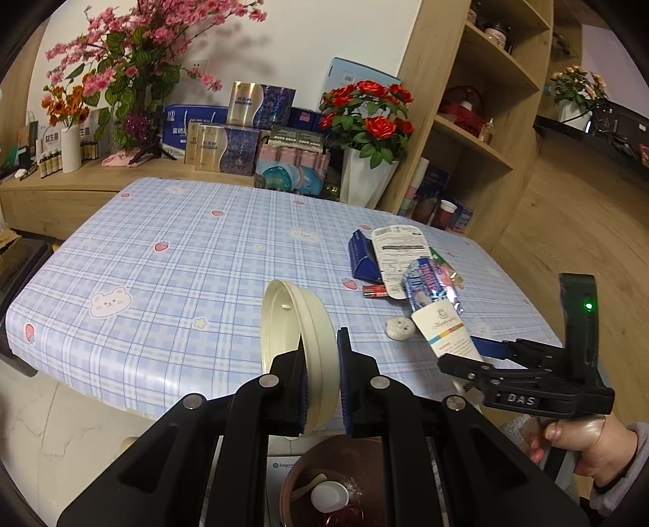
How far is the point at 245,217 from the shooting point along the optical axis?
497 mm

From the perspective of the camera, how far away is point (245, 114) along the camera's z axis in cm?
69.4

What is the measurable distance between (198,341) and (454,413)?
26.5 cm

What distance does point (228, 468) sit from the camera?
4.1 centimetres

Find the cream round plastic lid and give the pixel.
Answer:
(293, 344)

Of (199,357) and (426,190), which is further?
(426,190)

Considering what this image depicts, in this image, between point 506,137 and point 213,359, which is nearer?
point 213,359

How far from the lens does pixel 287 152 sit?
0.625 metres

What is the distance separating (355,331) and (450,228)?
838 mm

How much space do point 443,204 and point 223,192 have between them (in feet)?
2.434

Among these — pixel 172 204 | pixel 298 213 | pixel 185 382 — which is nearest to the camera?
pixel 185 382

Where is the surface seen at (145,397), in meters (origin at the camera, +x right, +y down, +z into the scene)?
(-0.182, 0.131, 0.183)

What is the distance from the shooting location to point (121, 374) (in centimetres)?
18.2

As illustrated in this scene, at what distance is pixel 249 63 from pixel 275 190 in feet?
1.967

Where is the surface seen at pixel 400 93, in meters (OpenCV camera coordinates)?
(0.222, -0.503, 0.560)

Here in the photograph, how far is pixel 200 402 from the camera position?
0.205 ft

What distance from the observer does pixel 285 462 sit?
0.480m

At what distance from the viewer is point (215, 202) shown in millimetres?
524
